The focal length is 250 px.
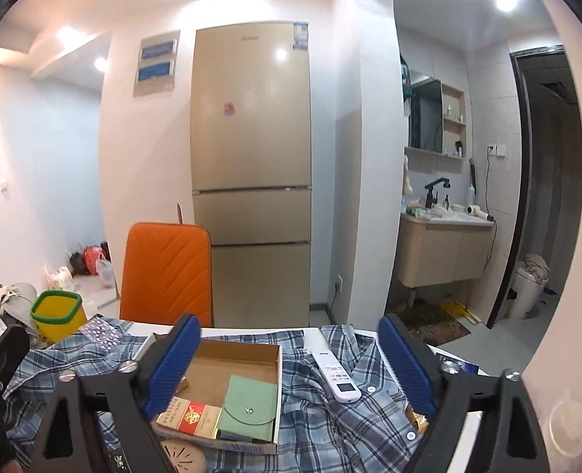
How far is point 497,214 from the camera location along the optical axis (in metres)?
1.36

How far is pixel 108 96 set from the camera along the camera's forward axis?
3.986ft

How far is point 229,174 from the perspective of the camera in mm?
1002

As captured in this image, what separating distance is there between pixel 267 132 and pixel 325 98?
73.4 centimetres

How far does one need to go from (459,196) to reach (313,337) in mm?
1880

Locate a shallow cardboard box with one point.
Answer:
[277, 373]

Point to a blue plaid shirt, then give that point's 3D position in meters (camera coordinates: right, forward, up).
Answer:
(341, 430), at (0.069, 0.249, -0.259)

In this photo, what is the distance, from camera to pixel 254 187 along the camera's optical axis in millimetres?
1030

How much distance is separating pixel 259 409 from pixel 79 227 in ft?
11.28

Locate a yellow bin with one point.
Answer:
[57, 311]

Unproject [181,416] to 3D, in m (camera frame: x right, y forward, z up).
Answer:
(-0.149, 0.240, -0.242)

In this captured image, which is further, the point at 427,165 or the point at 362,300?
the point at 427,165

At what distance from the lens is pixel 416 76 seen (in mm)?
1362

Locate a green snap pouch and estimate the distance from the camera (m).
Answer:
(247,403), 0.270 m

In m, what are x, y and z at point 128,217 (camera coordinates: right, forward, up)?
(-1.181, 1.495, 0.154)

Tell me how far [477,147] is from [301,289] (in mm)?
1820

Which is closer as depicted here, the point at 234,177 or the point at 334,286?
the point at 234,177

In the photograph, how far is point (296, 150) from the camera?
1007mm

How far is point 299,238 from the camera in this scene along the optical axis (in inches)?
43.91

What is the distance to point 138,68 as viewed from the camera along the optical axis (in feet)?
3.91

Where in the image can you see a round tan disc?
[181, 460]

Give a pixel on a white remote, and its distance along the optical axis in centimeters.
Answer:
(336, 376), 32.9 centimeters

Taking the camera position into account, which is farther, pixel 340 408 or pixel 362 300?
pixel 362 300
